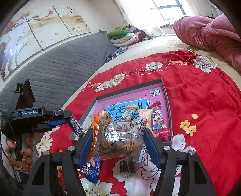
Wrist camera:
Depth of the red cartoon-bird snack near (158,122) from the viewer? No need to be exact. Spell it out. Seventeen centimetres
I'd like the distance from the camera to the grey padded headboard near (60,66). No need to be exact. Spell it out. Seventy-three centimetres
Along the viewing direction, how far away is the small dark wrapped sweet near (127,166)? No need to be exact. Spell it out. Fifteen centimetres
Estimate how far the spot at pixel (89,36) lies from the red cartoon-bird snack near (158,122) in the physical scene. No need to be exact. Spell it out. One hundred sixty-two centimetres
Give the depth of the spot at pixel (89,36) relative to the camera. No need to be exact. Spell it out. One hundred fifteen centimetres
